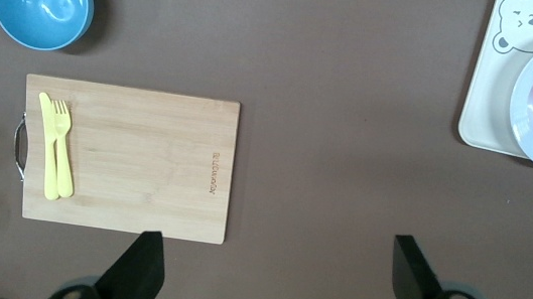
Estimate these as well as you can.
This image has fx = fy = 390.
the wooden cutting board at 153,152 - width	32.5 cm
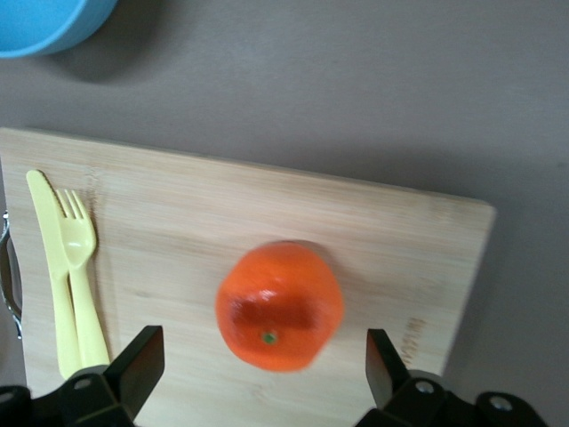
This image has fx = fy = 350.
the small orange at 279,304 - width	6.6 cm
